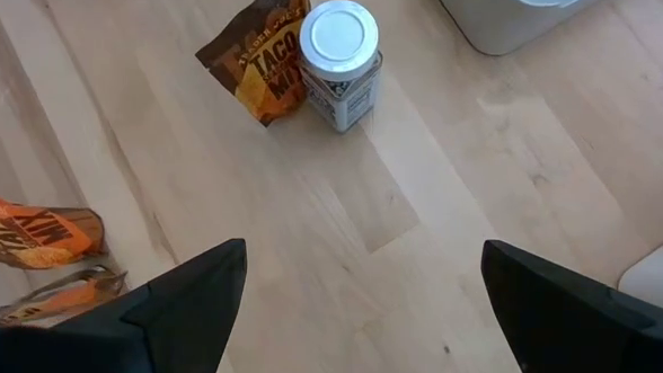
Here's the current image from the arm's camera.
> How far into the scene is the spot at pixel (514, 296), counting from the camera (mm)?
90 mm
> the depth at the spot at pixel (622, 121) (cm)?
29.4 cm
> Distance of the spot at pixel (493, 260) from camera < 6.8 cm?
No
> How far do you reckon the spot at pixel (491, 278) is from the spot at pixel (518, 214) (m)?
0.214 m
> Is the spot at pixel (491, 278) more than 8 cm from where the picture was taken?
Yes
